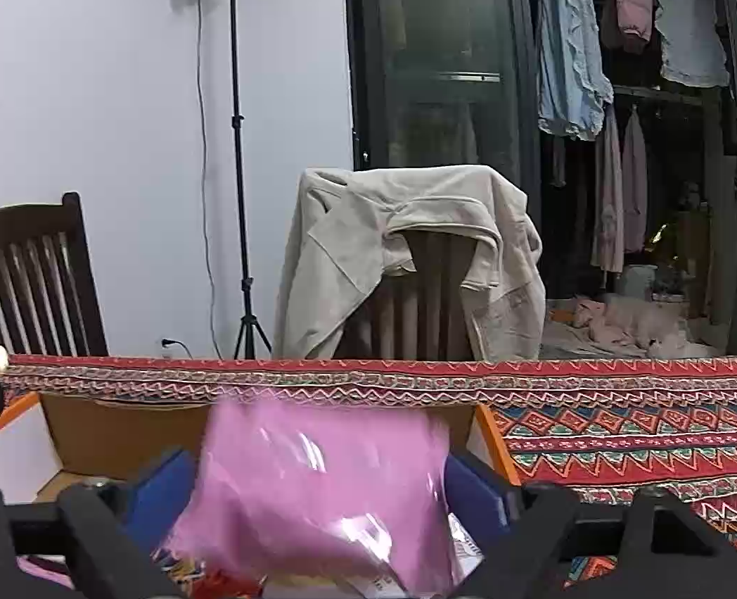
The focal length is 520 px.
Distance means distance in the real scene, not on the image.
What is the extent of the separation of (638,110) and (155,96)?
2.759 metres

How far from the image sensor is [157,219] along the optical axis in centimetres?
144.5

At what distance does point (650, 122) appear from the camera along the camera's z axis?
2907 mm

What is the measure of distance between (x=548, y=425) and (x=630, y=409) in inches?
3.78

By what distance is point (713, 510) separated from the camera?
0.280m

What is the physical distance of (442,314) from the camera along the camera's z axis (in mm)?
1121

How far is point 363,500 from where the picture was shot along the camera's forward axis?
11.8 cm

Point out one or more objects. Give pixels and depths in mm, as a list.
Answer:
- pink snack bag (318,493): 118 mm
- bench (705,445): 369 mm

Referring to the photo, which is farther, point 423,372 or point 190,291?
point 190,291

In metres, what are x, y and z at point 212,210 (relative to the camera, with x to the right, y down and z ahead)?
(-0.521, -0.304, 1.695)

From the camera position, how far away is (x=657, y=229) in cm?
321.9

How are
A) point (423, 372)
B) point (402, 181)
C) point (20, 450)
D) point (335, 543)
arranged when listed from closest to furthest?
point (335, 543)
point (20, 450)
point (423, 372)
point (402, 181)

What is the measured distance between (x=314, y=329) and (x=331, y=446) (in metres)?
0.954

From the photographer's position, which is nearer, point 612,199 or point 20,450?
point 20,450

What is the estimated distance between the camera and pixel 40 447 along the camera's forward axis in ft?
1.058

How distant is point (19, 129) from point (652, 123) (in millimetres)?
3390

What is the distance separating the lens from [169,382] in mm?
531

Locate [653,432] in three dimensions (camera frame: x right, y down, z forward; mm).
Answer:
(254, 112, 402)
